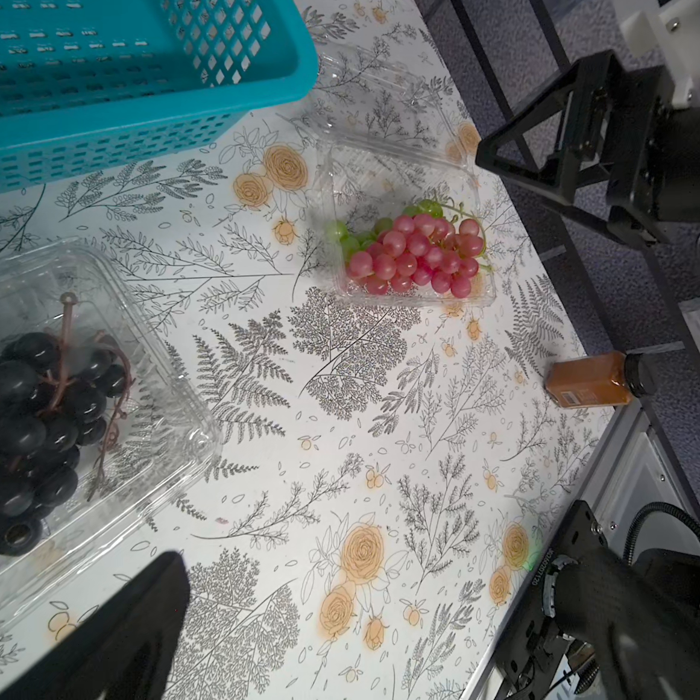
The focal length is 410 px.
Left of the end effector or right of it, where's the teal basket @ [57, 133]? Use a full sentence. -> The lateral correction needed for the teal basket @ [57, 133] is to the left.
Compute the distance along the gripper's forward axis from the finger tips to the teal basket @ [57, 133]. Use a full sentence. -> Moving straight along its axis, the tool tip reaches the level of the teal basket @ [57, 133] after 12.7 cm.
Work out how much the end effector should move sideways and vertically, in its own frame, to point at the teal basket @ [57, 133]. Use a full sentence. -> The sideways and vertical offset from the gripper's axis to the teal basket @ [57, 133] is 13.6 cm to the left and 8.2 cm up.
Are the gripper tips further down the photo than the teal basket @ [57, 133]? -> Yes.
